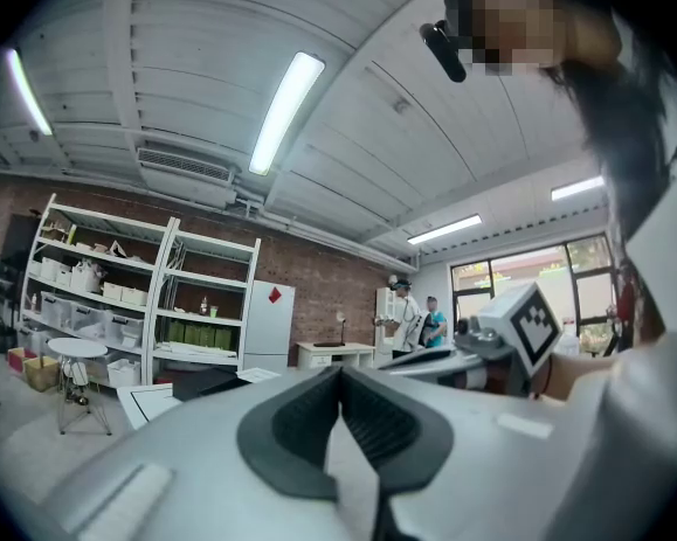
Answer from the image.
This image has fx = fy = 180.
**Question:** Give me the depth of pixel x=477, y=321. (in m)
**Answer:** 0.170 metres.

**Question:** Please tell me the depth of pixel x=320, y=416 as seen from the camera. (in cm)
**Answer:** 7.0 centimetres.

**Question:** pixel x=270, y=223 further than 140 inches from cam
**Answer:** No.

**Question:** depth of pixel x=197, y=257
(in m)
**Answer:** 2.077 metres.

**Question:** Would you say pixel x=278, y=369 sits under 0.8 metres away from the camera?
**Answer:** No.

